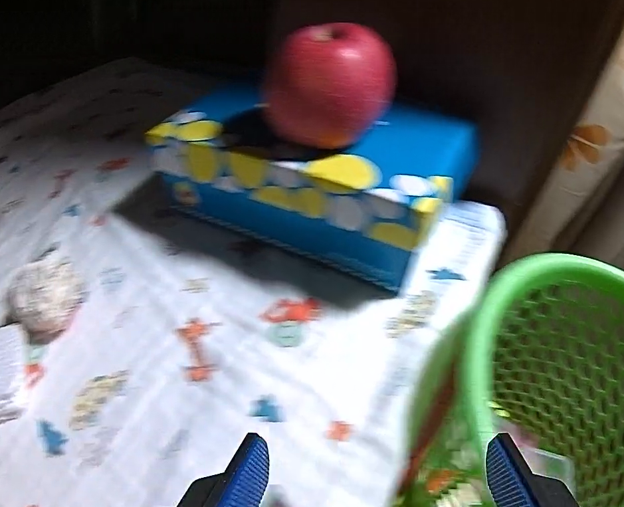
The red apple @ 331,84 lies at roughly 230 mm from the camera.
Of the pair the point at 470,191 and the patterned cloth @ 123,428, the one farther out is the point at 470,191.
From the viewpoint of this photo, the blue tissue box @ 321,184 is 251 mm away.
